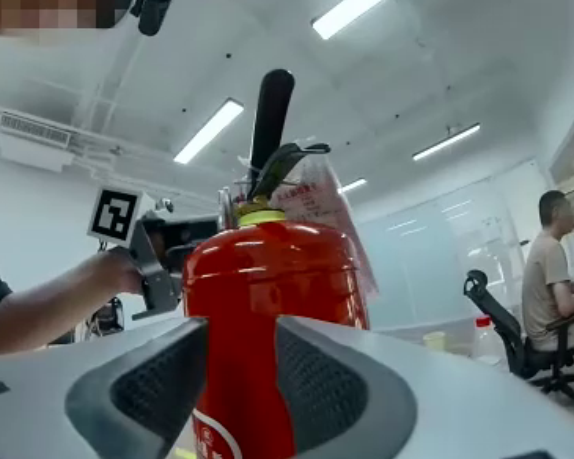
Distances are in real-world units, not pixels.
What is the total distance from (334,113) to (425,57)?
1.664m

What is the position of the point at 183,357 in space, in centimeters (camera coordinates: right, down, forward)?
(-4.0, 5.3, 8.5)

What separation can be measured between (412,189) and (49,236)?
21.609 ft

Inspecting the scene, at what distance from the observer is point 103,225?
22.0 cm

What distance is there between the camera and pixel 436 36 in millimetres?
2405

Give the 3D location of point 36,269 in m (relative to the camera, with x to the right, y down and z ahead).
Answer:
(-3.136, 0.631, 2.040)

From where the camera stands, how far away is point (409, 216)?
4971 millimetres

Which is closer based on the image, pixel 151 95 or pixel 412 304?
pixel 151 95

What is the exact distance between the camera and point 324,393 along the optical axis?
7.8 cm

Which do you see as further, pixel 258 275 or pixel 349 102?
pixel 349 102

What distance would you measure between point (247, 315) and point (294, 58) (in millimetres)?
3277

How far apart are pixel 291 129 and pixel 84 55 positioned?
3.275m

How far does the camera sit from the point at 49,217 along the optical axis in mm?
2252

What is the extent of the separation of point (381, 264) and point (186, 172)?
14.314 ft

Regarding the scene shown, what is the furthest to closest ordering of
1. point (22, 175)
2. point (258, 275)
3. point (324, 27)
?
point (22, 175) > point (324, 27) > point (258, 275)

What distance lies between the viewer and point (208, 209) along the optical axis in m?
4.383

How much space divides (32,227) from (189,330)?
3.798 m

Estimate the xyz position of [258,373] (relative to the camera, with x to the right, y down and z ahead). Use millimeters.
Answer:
(-12, 73, 113)

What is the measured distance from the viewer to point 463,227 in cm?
423.4

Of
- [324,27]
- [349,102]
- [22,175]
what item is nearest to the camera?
[324,27]

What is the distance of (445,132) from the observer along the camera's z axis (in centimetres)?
441.8

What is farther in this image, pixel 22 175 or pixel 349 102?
pixel 349 102

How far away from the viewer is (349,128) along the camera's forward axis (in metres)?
4.186
